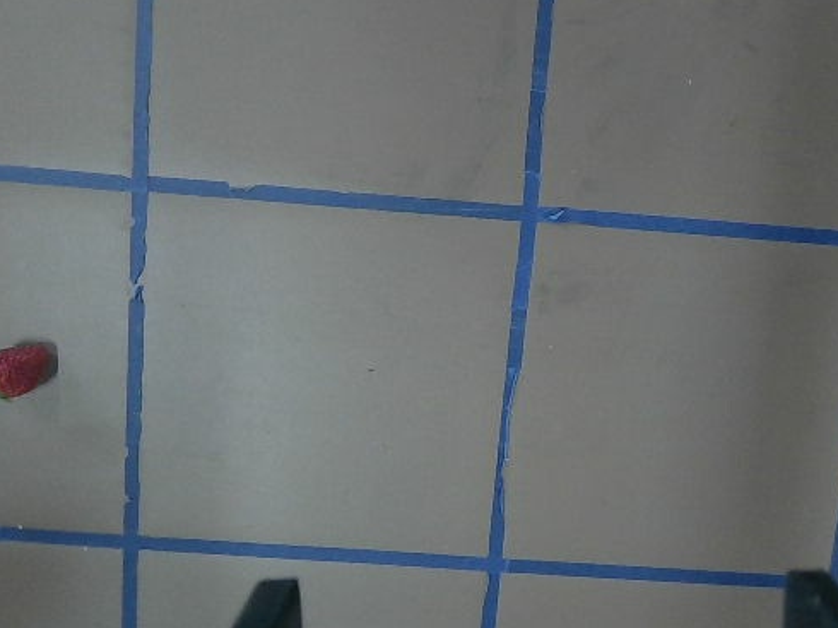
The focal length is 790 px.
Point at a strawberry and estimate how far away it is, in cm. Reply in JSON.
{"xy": [14, 372], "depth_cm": 48.1}
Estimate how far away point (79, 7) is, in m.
0.48
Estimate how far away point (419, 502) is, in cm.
53.0
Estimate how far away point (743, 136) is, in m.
0.50
